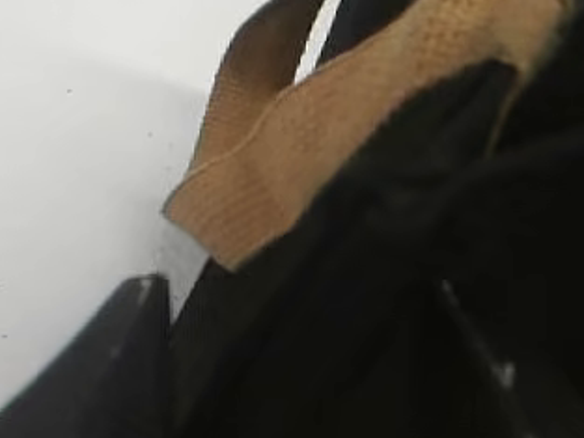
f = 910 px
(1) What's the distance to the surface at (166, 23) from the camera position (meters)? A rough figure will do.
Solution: ~0.45 m.
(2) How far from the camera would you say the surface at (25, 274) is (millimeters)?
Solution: ~333 mm.
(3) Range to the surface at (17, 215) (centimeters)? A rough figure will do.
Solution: ~35 cm.
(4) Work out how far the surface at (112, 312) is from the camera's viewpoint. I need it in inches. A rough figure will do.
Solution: ~4 in.
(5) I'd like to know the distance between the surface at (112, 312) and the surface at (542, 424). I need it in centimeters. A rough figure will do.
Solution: ~5 cm.
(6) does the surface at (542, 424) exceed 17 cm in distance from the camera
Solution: No.
